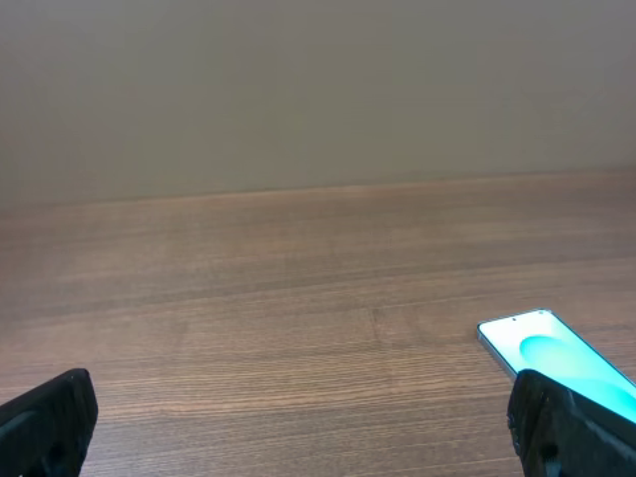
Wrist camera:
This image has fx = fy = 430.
The phone is located 29.5 centimetres from the end effector's fingertips.
